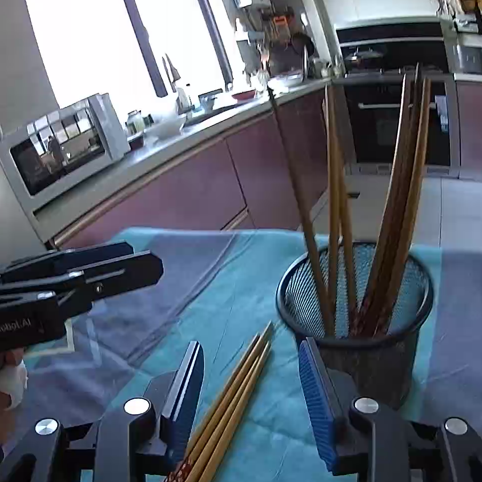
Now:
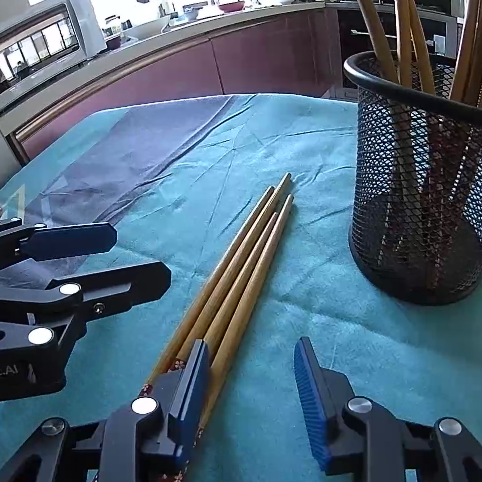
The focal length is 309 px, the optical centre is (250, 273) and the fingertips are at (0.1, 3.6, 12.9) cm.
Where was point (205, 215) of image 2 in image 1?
[211, 356]
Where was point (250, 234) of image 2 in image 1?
[240, 372]
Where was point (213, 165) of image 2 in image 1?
[218, 309]
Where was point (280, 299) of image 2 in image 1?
[254, 423]
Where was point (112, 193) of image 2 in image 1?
[143, 327]
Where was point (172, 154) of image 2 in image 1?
[188, 294]
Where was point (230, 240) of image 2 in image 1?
[227, 377]
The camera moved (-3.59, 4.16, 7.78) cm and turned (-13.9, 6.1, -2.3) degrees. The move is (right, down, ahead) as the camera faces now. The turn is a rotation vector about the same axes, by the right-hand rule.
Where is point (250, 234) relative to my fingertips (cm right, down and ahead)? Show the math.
Same point in image 1: (240, 372)
Lens distortion: too large to triangulate
Depth by eye ≈ 16.1 cm
Right of the camera = (x - centre x) · depth / focal length = (250 - 250) · 16.1 / 309 = 0.0 cm
Down from the camera = (y - centre y) · depth / focal length = (234 - 273) · 16.1 / 309 = -2.0 cm
Offset = (right, down, depth) - fingertips = (0.0, -2.0, 16.1) - (0.1, 3.6, 12.9) = (-0.1, -5.6, 3.2) cm
Between the fingers? no
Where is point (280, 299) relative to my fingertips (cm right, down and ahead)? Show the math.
Same point in image 1: (254, 423)
Lens distortion: large, but it has little effect on this depth
Corrected for the turn = (254, 423) rotated by (13.9, -6.1, 2.3) degrees = (218, 339)
Parallax in x = 218 - 280 = -62 px
Pixels from centre = 218 - 250 = -32 px
Depth = (focal length · move right - pixels from centre · move ahead) / parallax = (309 · (-3.59) - (-32) · 7.78) / (-62) = (-1109.31 - (-248.96)) / (-62) = -860.35 / (-62) = 13.9 cm
Right of the camera = (x - centre x) · depth / focal length = (280 - 250) · 13.9 / 309 = 1.3 cm
Down from the camera = (y - centre y) · depth / focal length = (299 - 273) · 13.9 / 309 = 1.2 cm
Offset = (right, down, depth) - fingertips = (1.3, 1.2, 13.9) - (0.1, 3.6, 12.9) = (1.2, -2.4, 1.0) cm
Between the fingers? no
